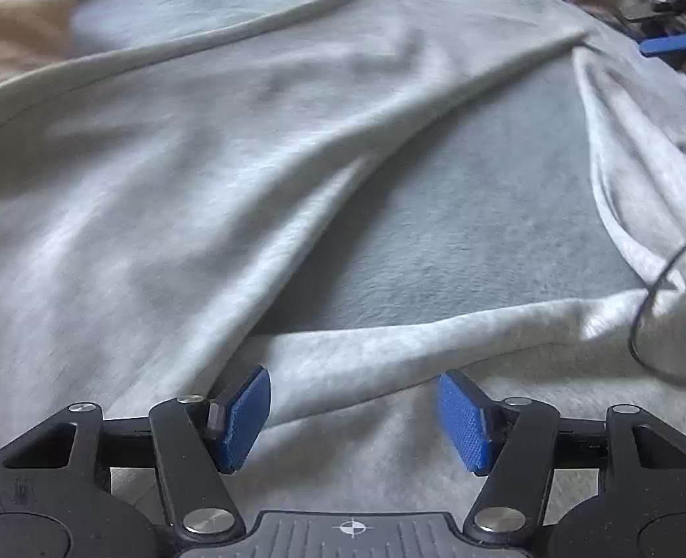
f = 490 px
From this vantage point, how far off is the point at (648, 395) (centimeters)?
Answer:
The point at (648, 395) sits about 24.0 cm away.
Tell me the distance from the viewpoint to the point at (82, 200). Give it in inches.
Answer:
9.5 in from the camera.
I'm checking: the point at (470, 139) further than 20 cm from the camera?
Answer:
Yep
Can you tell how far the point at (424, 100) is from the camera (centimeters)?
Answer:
Roughly 35.9 cm from the viewpoint.
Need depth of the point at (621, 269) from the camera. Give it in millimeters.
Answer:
I'd say 306 mm.
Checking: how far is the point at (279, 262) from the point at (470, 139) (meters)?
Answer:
Roughly 0.197 m.
